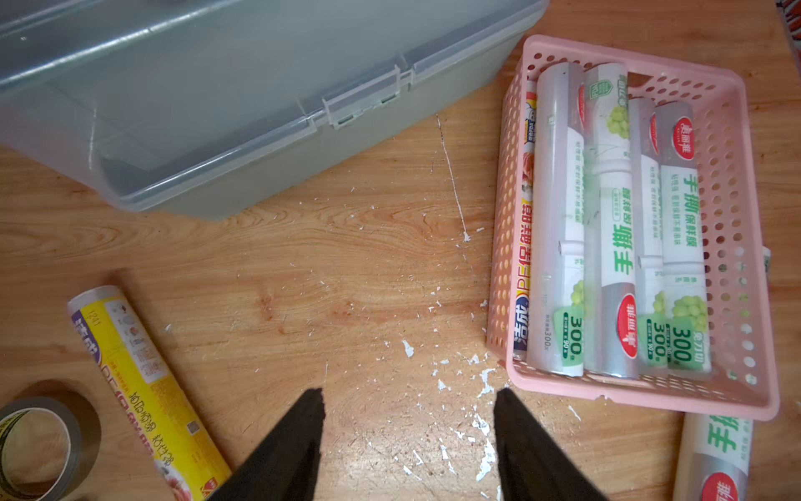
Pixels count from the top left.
How far does the pink basket seen at 730,284 sit from the gripper fingertips?
1: 89 centimeters
2: 60 centimeters
3: 40 centimeters
4: 27 centimeters
Answer:
3
